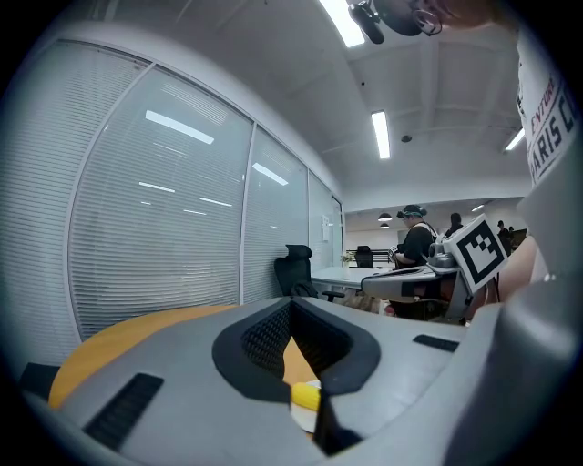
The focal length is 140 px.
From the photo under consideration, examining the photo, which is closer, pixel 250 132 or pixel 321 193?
pixel 250 132

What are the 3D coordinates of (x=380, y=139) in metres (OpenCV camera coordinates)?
(1.417, -1.458, 1.718)

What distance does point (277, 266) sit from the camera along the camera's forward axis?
122.3cm

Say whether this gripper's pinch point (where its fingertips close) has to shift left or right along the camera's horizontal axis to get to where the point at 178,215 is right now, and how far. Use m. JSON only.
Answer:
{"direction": "left", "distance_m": 0.660}

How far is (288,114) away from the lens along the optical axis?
5.539ft

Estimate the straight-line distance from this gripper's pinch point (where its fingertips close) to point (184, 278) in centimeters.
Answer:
87.8

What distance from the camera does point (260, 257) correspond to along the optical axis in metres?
1.171

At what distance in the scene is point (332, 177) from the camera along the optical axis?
3.073 m

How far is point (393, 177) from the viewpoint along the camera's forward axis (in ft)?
9.706

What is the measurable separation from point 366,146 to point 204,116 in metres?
3.249

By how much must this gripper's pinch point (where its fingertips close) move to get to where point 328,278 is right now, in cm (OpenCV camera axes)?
(43.0, 51.0, 142.4)

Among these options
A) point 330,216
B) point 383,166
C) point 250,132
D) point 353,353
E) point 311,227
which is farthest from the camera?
point 383,166

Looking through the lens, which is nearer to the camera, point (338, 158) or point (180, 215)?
point (180, 215)

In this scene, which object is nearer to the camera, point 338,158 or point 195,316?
point 195,316

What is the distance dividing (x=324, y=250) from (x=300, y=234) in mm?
845

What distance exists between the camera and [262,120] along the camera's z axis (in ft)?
4.117

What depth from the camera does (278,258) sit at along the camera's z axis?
126.7 centimetres

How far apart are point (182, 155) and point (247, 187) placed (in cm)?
53.9

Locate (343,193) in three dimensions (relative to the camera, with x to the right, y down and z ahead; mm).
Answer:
(1462, -1049, 3598)

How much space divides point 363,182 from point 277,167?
2910mm

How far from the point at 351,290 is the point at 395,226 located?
333.1 centimetres

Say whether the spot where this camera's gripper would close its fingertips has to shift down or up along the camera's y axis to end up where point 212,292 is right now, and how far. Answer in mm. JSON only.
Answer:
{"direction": "down", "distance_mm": 357}

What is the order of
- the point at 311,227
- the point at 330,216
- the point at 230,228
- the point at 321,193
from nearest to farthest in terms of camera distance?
1. the point at 230,228
2. the point at 311,227
3. the point at 321,193
4. the point at 330,216

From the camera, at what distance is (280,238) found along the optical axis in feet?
4.587

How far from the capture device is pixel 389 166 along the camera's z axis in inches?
117.91

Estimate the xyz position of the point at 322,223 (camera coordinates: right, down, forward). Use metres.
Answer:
(0.528, -0.132, 2.306)

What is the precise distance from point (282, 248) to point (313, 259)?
2.421 ft
